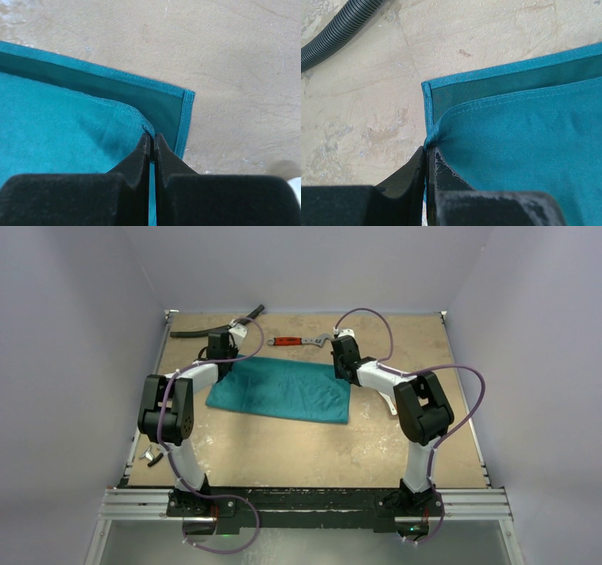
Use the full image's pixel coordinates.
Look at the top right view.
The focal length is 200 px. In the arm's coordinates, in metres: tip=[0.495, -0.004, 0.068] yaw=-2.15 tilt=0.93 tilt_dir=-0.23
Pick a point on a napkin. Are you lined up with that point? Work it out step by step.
Napkin: pixel (543, 131)
Going straight down, the gripper lands at: (455, 142)
Gap right in the image ≈ 0.077 m
Gap up in the image ≈ 0.011 m
Image right, in the arm's axes = (cos(yaw), sin(yaw)) = (cos(-2.15), sin(-2.15)) = (-0.547, -0.837)
Image up, in the arm's axes = (-sin(yaw), cos(yaw)) = (0.837, -0.547)
Move = gap right · image right + gap up · image up = 0.077 · (-0.547, -0.837) + 0.011 · (0.837, -0.547) = (-0.033, -0.070) m
Target = tip + move = (0.495, -0.004) + (-0.033, -0.070) = (0.462, -0.074) m
Distance to move = √((-0.033)² + (-0.070)²) = 0.077 m
Lined up (within 0.02 m)? 0.077 ≥ 0.02, so no
